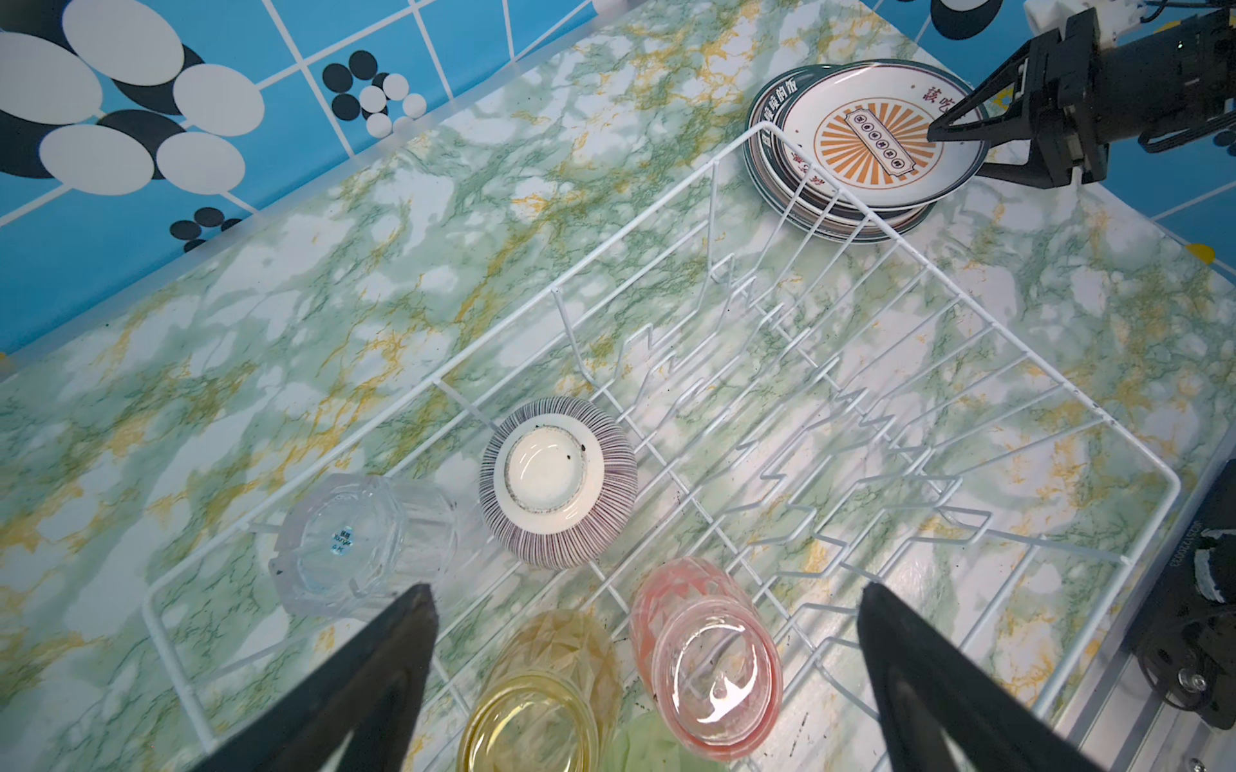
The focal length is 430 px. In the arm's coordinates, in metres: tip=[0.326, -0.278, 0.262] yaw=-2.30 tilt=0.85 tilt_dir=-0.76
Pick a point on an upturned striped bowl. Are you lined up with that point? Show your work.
Upturned striped bowl: at (559, 491)
Where the gripper would land if lowered straight down: (625, 562)
Gap right in the image ≈ -0.042 m
Gap up in the image ≈ 0.039 m
Image right, in the arm's axes = (cos(yaw), sin(yaw)) = (cos(-2.30), sin(-2.30)) = (-0.666, -0.746)
Image up, in the arm's axes = (-sin(yaw), cos(yaw)) = (0.746, -0.666)
Move = gap right × image right + gap up × image up = -0.042 × (-0.666, -0.746) + 0.039 × (0.746, -0.666) = (0.057, 0.005) m
Goal = tip + move = (0.326, -0.278) + (0.057, 0.005) = (0.383, -0.273) m
Length of the move = √(0.057² + 0.005²) = 0.057 m
Lined up (within 0.02 m)? 0.057 ≥ 0.02, so no
